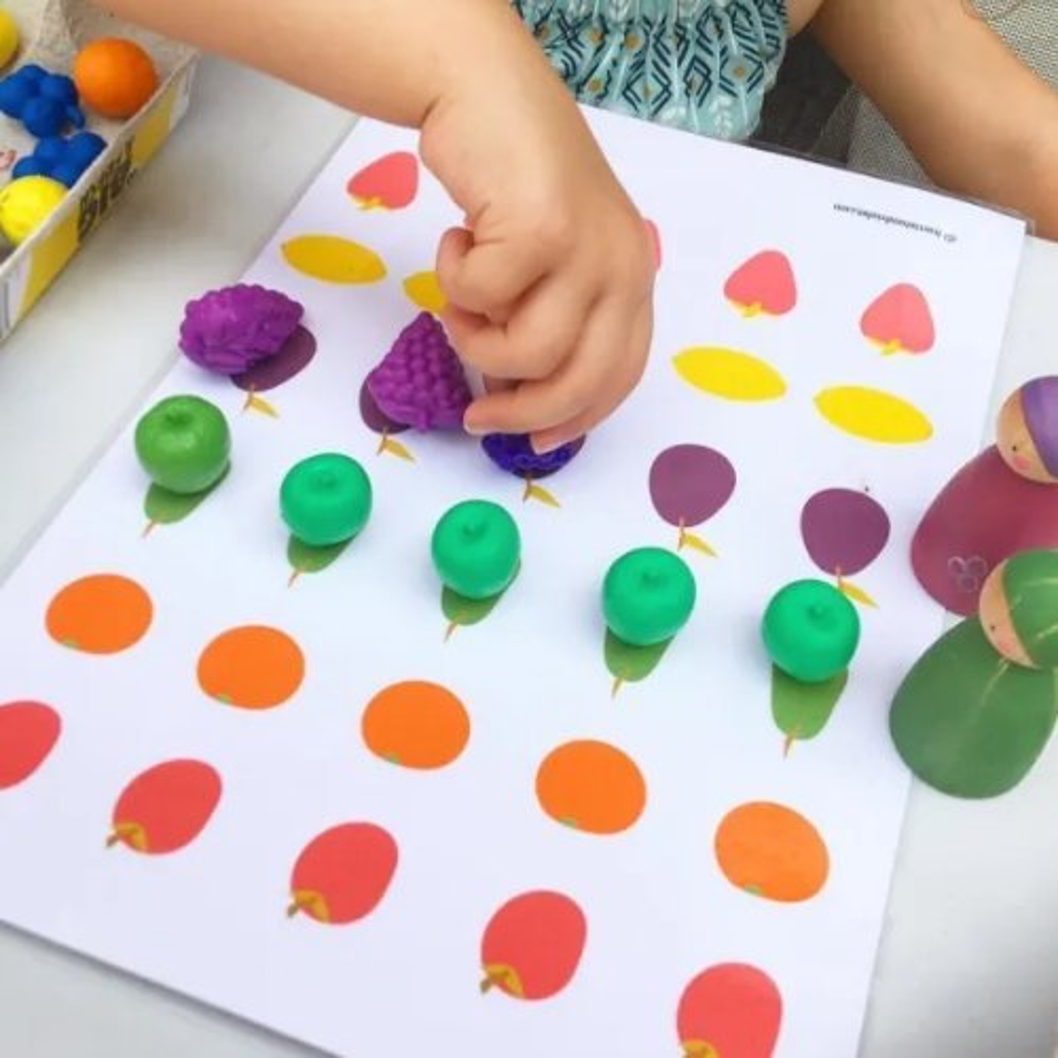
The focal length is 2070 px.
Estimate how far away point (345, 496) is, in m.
0.501
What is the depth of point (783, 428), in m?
0.546
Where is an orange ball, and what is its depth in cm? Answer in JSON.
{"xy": [115, 77], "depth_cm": 57.4}
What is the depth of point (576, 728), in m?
0.484
